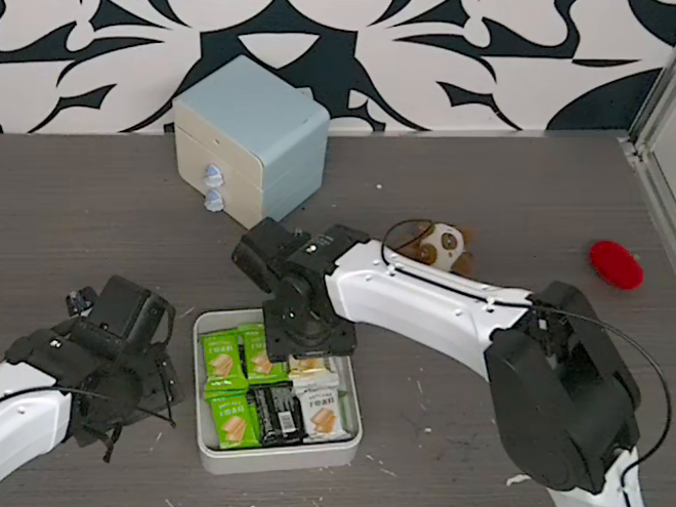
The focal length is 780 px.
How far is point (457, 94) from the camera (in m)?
1.216
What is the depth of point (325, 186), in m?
1.140
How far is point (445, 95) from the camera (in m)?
1.218
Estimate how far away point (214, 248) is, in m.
1.106
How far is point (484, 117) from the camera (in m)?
1.245
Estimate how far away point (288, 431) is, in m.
0.888
